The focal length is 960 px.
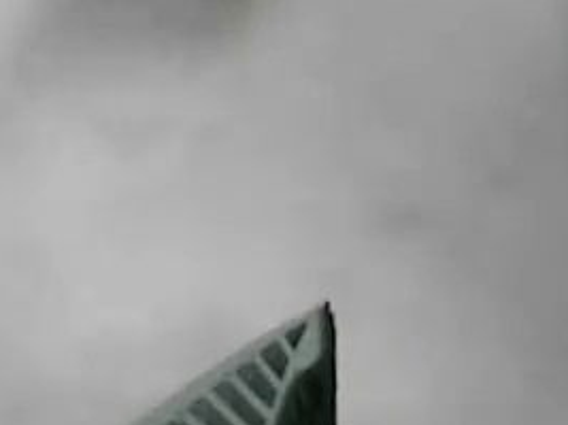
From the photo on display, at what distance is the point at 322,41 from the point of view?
164 millimetres

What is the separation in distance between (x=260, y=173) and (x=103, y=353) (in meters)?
0.04

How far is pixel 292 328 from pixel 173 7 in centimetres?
7.3

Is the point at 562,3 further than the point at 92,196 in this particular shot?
No

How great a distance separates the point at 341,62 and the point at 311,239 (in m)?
0.03

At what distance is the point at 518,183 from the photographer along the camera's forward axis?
0.512 ft

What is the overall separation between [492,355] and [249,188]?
0.05m

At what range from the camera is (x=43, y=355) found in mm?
179

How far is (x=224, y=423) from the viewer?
0.347 ft

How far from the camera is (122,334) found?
0.17 m

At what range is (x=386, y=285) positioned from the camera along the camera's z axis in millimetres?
162

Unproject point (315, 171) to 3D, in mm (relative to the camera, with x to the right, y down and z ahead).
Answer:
(5, -7, 165)

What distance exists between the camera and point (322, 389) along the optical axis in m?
0.12

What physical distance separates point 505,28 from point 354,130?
0.101 ft

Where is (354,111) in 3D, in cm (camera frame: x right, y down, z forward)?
(1.2, -1.7, 16.3)

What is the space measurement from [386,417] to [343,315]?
19mm

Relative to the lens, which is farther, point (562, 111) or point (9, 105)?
point (9, 105)

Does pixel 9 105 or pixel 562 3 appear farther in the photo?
pixel 9 105

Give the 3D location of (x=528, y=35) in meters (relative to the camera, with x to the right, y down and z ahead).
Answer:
(0.041, -0.029, 0.155)

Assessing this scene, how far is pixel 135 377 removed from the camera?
0.17 meters

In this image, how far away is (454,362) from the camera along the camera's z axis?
0.16 metres
